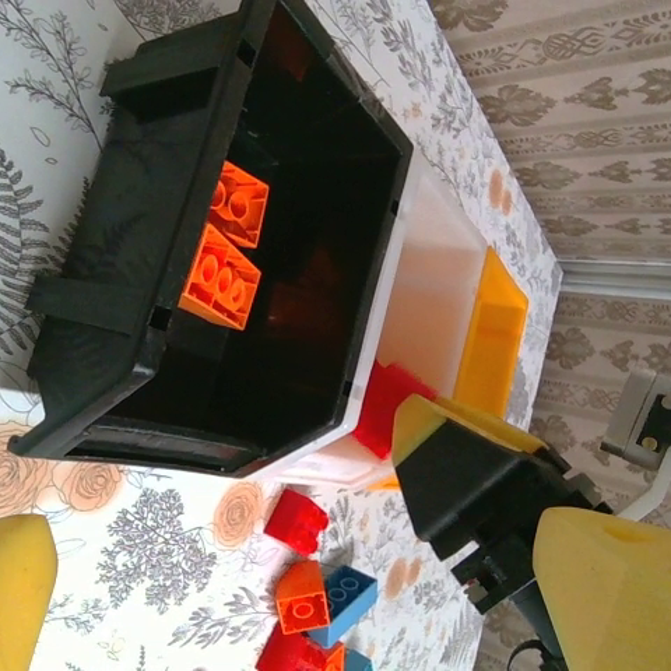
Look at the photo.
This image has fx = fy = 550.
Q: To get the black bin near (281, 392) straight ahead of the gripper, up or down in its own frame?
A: To aim directly at the black bin near (281, 392), the end effector must shift, in its own frame, down.
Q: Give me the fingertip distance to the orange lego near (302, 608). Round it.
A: The orange lego near (302, 608) is 30 centimeters away.
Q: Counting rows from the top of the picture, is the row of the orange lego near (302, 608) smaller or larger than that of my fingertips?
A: The row number is larger for the orange lego near (302, 608).
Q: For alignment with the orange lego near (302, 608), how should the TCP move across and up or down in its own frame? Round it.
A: Move the gripper 1 centimeter right and 25 centimeters down.
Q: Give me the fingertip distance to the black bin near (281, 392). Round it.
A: The black bin near (281, 392) is 17 centimeters away.
